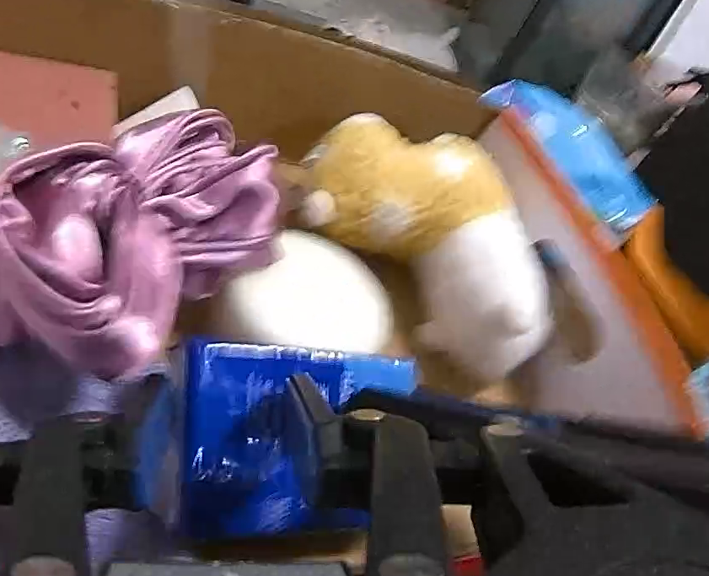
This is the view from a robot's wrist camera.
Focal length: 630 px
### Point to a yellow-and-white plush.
(444, 228)

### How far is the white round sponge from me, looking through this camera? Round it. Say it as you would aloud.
twenty-two centimetres

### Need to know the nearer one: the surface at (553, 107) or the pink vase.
no pink vase in view

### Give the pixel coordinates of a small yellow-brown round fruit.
small yellow-brown round fruit not found

